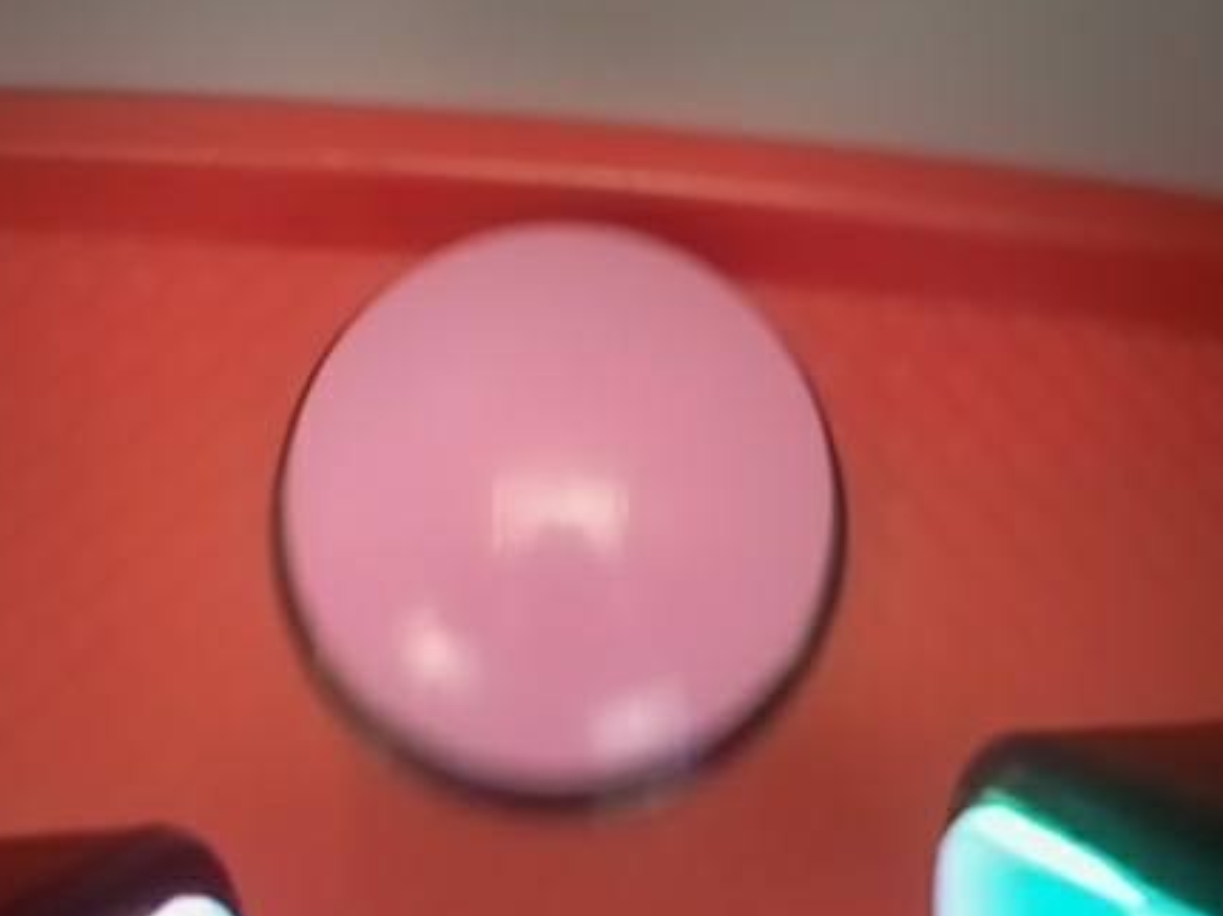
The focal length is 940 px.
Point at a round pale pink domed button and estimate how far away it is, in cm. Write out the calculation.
Pixel: (558, 507)
Opposite edges: (359, 712), (755, 316)
Span in pixels = sqrt((755 - 359)^2 + (712 - 316)^2) = 560 px
True span ≈ 7.3 cm
Depth = focal length * true span / span in pixels = 940 * 7.3 / 560 = 12.3 cm
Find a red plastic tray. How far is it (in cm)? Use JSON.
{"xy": [1167, 470], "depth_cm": 15.8}
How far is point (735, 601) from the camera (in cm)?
11.9
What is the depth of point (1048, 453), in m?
0.157
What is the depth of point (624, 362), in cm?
12.2
